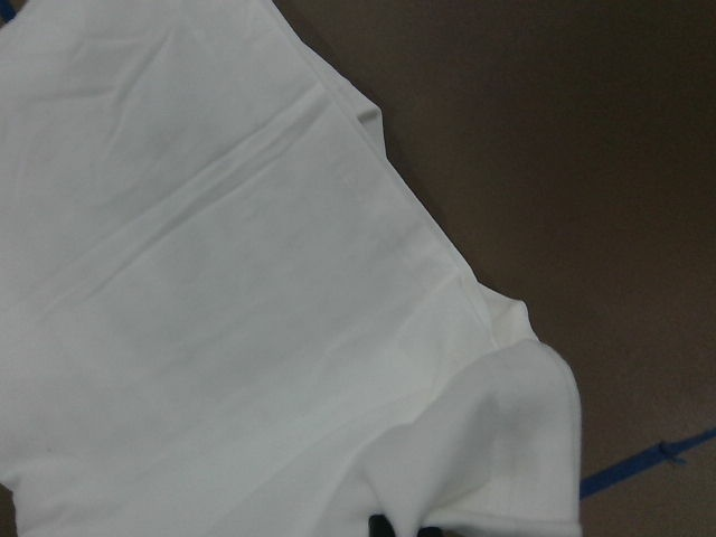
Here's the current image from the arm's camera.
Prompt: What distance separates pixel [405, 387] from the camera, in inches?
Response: It's 12.1 in away.

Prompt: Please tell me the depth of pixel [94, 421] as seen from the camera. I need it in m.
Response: Approximately 0.337 m.

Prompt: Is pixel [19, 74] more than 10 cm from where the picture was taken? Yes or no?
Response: Yes

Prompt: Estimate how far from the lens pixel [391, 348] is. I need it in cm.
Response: Looks like 30.6 cm.

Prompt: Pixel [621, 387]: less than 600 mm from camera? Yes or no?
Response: Yes

